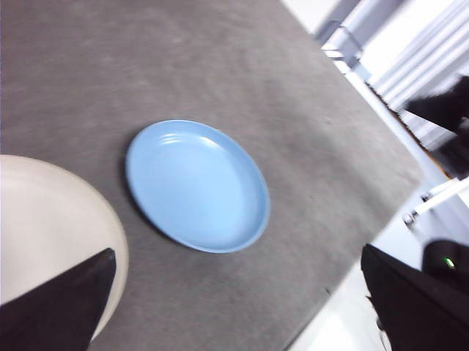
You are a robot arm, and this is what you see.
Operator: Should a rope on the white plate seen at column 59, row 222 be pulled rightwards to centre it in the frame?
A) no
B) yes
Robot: B) yes
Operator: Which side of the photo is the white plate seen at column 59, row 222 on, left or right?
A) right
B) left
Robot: B) left
